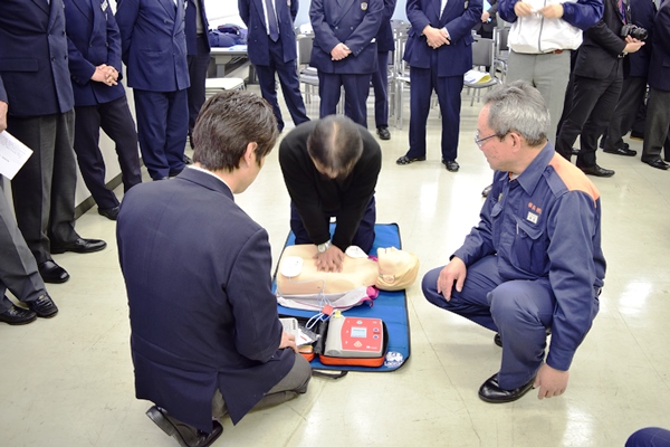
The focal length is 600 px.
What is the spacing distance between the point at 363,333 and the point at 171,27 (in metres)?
2.61

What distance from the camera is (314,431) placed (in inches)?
81.7

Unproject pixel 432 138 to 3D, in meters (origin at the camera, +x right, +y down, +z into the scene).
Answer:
(0.91, -0.79, 5.53)

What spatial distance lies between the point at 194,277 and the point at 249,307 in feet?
0.58

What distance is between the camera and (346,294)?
9.02 feet

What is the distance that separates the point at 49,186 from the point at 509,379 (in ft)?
7.75

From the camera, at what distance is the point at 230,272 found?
1611 mm

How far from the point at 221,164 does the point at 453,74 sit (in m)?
3.06

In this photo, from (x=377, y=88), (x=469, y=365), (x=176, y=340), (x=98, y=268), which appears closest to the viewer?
(x=176, y=340)

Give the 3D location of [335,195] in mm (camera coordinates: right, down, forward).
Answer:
(3, -133, 2793)

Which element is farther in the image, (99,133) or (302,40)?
(302,40)

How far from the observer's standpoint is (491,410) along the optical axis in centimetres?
218

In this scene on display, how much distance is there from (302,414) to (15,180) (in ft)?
6.12

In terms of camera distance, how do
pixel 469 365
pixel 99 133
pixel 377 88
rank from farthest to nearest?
pixel 377 88 → pixel 99 133 → pixel 469 365

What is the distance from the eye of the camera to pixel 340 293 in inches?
109

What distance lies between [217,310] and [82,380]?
98 cm

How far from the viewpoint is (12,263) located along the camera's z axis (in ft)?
8.51

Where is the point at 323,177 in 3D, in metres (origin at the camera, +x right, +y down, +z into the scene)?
(-0.05, -0.21, 2.65)

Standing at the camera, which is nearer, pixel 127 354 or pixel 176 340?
pixel 176 340

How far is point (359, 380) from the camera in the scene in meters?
2.33

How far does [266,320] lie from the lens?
1758 millimetres

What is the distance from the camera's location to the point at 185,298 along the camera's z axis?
1655mm

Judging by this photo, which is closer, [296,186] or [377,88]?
[296,186]
